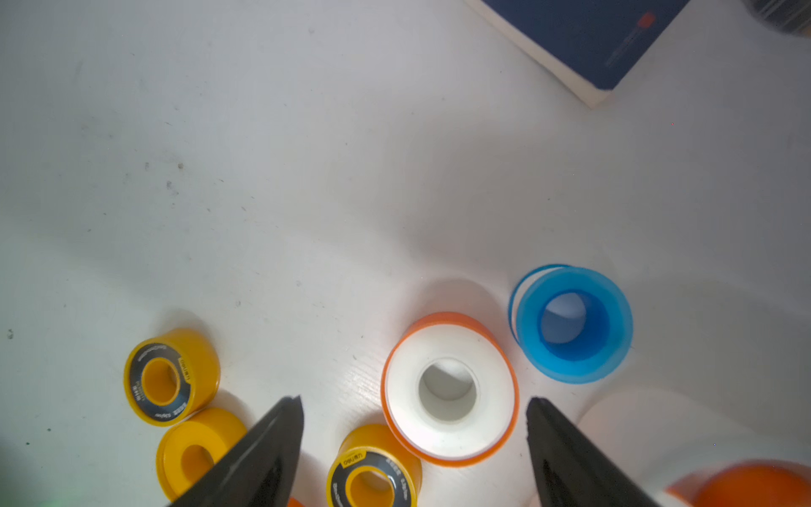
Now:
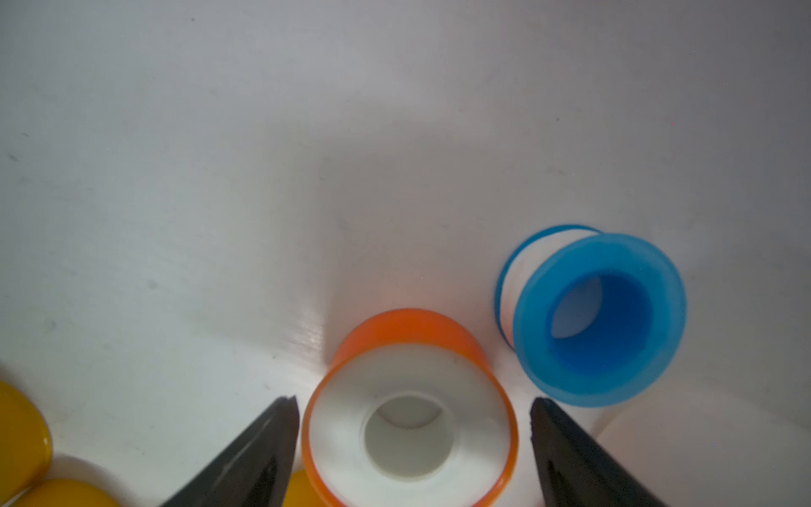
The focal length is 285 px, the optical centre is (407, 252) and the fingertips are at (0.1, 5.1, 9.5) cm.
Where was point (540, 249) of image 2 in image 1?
[535, 277]
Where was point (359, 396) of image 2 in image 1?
[417, 357]
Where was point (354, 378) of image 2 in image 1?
[413, 345]
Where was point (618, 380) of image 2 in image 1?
[588, 367]
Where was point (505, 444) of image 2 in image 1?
[510, 403]
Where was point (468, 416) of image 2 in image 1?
[486, 380]
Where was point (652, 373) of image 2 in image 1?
[612, 364]
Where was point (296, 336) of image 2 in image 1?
[377, 325]
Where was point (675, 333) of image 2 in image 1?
[627, 337]
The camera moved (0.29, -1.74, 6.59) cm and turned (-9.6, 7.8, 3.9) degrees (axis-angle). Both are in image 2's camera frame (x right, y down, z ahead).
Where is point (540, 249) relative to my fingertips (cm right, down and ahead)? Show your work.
Same point in image 1: (535, 277)
Lens distortion: small
With the camera's turn undone = (535, 277) rotated by (9.6, -7.8, -3.9) degrees = (491, 222)
Parallax in x = 491 - 540 = -49 px
Pixels from centre = 491 - 407 = 84 px
Depth = (focal length · move right - pixels from centre · move ahead) / parallax = (285 · 0.29 - 84 · 6.59) / (-49) = (82.65 - 553.56) / (-49) = -470.91 / (-49) = 9.6 cm
Right of the camera = (x - centre x) · depth / focal length = (540 - 407) · 9.6 / 285 = 4.5 cm
Down from the camera = (y - centre y) · depth / focal length = (249 - 252) · 9.6 / 285 = -0.1 cm
Offset = (right, down, depth) - fingertips = (4.5, -0.1, 9.6) - (0.1, 5.1, 9.5) = (4.4, -5.2, 0.1) cm
Would closing now pinch that exact spot? no
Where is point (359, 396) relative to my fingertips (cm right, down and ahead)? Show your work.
Same point in image 1: (417, 357)
Lens distortion: small
With the camera's turn undone = (417, 357) rotated by (9.6, -7.8, -3.9) degrees = (384, 306)
Parallax in y = 306 - 396 = -90 px
Pixels from centre = 306 - 252 = 54 px
Depth = (focal length · move down - pixels from centre · move ahead) / parallax = (285 · (-1.74) - 54 · 6.59) / (-90) = (-495.9 - 355.86) / (-90) = -851.76 / (-90) = 9.5 cm
Right of the camera ≈ -1.6 cm
Down from the camera ≈ 4.5 cm
Offset = (right, down, depth) - fingertips = (-1.6, 4.5, 9.5) - (0.1, 5.1, 9.5) = (-1.7, -0.6, 0.0) cm
Would closing now pinch that exact spot? yes
